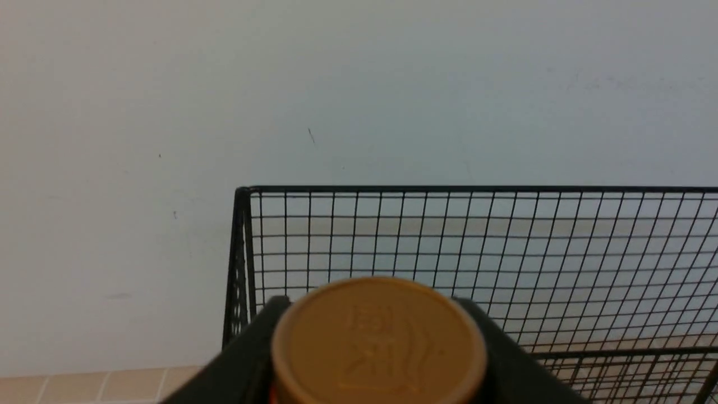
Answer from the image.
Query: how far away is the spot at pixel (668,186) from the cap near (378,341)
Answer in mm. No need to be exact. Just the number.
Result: 416
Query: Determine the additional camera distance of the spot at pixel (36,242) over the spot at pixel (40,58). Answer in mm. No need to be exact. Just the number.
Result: 66
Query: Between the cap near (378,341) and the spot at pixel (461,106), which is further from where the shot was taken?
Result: spot at pixel (461,106)
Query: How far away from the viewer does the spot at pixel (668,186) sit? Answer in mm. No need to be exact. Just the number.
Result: 414
